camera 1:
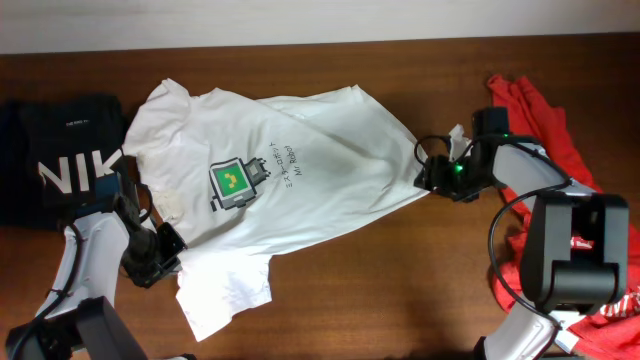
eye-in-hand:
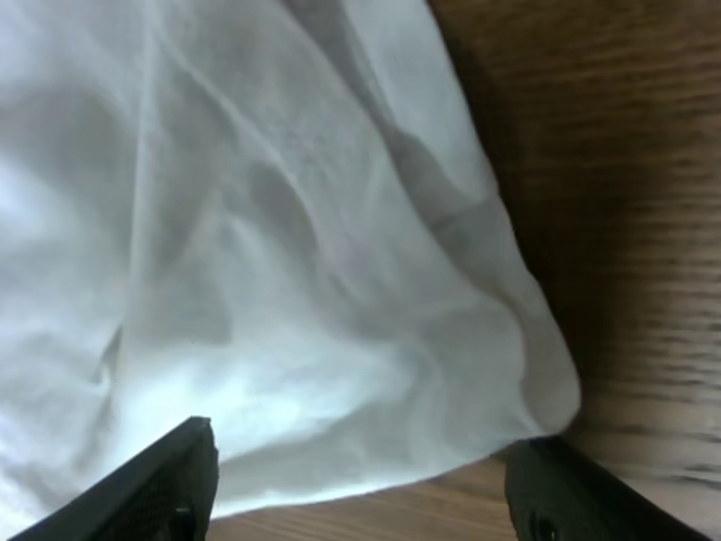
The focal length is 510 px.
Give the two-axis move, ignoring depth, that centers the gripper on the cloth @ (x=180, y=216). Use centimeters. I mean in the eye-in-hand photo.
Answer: left: 4.1 centimetres; up: 3.3 centimetres
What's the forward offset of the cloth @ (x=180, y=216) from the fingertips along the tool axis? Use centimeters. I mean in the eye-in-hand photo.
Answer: approximately 3.5 centimetres
